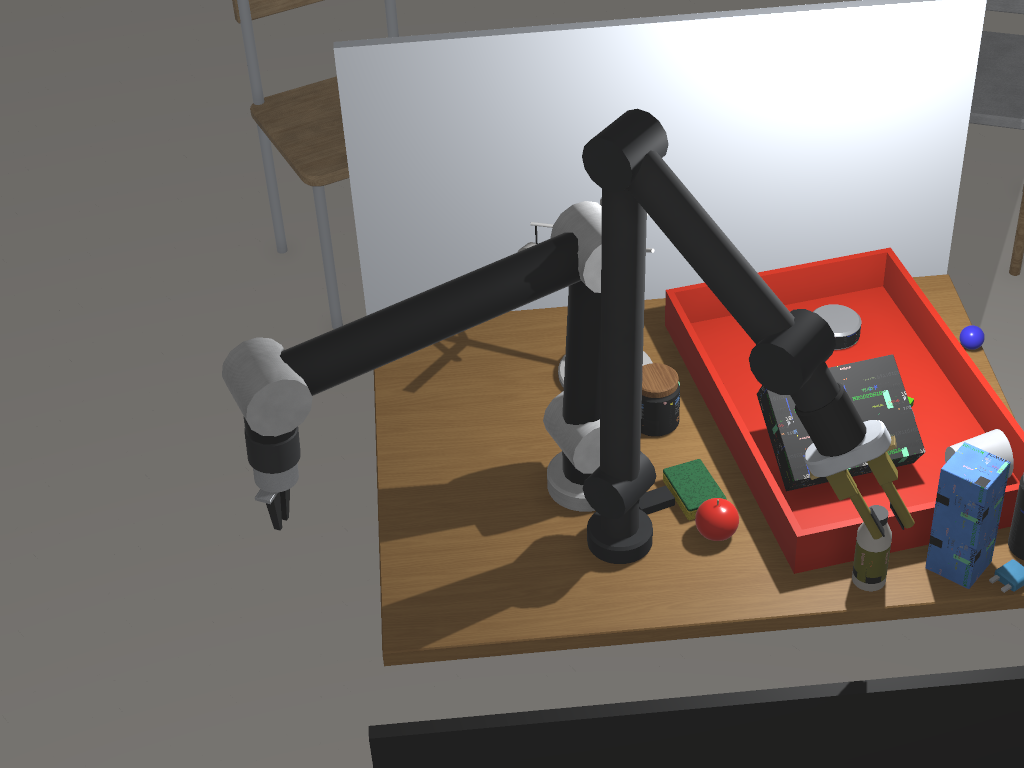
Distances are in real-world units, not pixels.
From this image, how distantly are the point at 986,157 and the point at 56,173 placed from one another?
2647mm

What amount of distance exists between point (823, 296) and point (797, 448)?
0.48 m

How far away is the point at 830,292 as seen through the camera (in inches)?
116.79

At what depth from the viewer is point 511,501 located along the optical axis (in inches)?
103.41

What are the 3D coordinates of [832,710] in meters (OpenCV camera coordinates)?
(0.399, 0.406, 2.164)

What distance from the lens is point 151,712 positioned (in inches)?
136.96

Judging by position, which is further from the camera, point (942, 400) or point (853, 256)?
point (853, 256)

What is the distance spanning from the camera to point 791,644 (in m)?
3.54

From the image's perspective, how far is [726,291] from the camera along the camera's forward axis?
2.06 metres

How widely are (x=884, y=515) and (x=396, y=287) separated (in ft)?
3.25

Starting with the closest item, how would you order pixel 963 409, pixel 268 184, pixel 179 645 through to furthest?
pixel 963 409 → pixel 179 645 → pixel 268 184

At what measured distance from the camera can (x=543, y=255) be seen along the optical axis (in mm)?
2318

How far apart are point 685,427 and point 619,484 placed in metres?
0.34

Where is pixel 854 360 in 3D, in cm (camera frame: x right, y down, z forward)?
(55.9, -3.8, 283.9)

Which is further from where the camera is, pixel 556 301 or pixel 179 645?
pixel 179 645

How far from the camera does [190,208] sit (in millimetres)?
4847

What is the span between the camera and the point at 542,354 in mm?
2891

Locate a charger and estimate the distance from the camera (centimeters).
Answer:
(1009, 576), 244.2 centimeters

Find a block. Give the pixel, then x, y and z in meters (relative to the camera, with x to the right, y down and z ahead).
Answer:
[656, 500], at (0.215, 0.174, 2.592)
